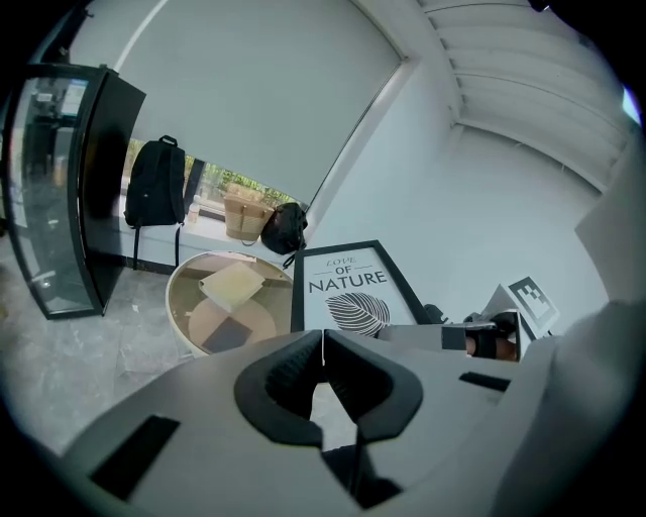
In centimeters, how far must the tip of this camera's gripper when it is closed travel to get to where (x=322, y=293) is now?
7.5

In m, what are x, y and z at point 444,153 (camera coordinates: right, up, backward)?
(1.547, 1.312, -1.420)

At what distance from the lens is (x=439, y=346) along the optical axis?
0.096 meters

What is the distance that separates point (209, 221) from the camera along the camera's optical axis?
39.52 inches

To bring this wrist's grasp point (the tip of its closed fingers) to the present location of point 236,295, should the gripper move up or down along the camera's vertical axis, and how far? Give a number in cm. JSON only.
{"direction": "down", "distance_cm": 8.9}

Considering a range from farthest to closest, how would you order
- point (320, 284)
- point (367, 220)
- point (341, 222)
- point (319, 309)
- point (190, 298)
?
point (367, 220), point (341, 222), point (190, 298), point (320, 284), point (319, 309)

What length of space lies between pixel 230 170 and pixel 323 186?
2.534 ft

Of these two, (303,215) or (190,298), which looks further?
(303,215)

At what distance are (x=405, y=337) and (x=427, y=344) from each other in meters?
0.020

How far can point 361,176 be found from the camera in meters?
1.185

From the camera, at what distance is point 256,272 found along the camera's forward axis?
0.684m

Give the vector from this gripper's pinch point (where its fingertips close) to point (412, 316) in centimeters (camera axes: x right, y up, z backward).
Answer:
(9.2, -1.4, -4.0)

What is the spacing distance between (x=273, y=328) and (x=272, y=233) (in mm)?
650

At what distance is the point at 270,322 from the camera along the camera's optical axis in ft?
2.649

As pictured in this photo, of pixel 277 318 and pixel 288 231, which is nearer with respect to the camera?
pixel 277 318

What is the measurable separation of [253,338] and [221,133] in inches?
49.28

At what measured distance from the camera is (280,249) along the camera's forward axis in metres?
1.165

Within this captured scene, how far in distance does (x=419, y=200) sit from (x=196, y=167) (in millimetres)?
2206

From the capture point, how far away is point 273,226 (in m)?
1.070

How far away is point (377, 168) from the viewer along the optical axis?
120.9cm

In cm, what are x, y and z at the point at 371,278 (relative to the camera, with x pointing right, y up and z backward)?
(6.4, -2.9, -19.5)

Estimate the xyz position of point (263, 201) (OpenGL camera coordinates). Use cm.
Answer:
(-50.7, 47.4, -121.8)

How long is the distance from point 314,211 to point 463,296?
5.545ft

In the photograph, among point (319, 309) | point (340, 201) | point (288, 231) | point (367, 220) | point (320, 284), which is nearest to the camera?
point (319, 309)

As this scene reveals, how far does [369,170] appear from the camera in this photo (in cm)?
118.6

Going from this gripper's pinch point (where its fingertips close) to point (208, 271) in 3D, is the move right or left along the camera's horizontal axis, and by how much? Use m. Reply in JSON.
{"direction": "left", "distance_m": 0.511}

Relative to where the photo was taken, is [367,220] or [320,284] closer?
[320,284]
